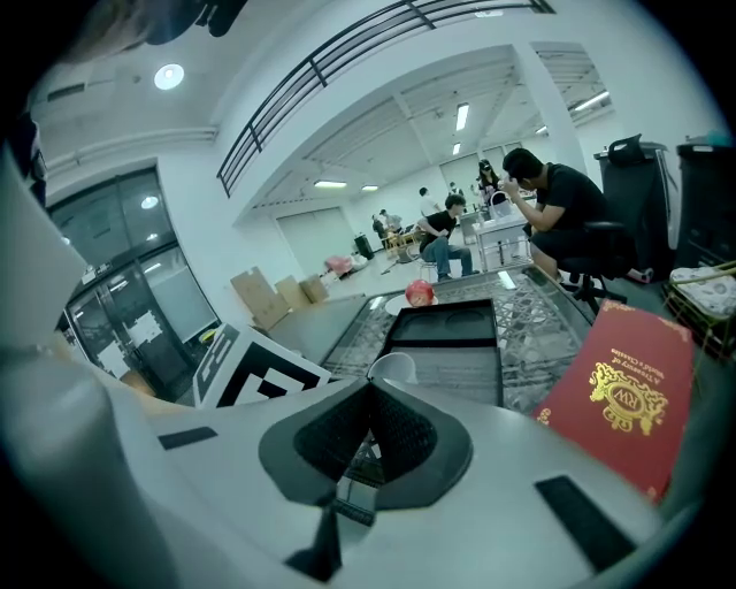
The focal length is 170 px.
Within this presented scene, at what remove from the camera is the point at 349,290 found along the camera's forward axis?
156.58 inches

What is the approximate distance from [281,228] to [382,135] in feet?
10.39

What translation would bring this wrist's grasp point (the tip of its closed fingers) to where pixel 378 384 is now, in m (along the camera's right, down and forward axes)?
(0.013, 0.000, -0.013)

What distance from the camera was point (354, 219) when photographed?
5.80m

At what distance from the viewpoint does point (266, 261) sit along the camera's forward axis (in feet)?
11.74

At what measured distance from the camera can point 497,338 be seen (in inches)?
9.70

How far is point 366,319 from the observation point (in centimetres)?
58.4

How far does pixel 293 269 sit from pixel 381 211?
3331 mm

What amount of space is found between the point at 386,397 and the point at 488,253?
2.18m

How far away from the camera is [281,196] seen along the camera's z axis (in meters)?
3.38

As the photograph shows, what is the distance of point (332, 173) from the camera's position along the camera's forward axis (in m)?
3.42

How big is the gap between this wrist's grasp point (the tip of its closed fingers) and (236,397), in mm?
75

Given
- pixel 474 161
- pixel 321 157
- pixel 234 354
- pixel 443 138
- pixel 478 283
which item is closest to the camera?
pixel 234 354

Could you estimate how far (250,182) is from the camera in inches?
92.61

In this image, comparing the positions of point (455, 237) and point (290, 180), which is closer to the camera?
point (290, 180)

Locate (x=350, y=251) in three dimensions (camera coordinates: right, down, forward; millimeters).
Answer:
(-658, -1471, 5895)

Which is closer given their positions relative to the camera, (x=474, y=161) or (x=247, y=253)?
(x=247, y=253)

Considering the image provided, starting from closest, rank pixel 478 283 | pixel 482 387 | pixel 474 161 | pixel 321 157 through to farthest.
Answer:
pixel 482 387 → pixel 478 283 → pixel 321 157 → pixel 474 161

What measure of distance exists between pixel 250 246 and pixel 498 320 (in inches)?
168.59

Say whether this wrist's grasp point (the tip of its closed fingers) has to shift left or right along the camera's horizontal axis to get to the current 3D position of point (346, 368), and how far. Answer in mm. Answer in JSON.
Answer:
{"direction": "left", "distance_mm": 47}

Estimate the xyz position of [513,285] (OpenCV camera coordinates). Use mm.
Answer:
(398, -22, 399)

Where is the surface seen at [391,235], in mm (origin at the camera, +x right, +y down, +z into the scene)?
(688, -1801, 5162)

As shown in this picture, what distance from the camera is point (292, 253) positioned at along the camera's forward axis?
416.8cm

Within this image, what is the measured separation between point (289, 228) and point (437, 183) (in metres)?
4.57

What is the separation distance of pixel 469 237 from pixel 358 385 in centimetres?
425.6

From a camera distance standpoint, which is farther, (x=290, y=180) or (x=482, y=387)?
(x=290, y=180)

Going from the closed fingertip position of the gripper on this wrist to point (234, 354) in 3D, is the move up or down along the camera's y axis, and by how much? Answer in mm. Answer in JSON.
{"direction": "up", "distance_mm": 18}
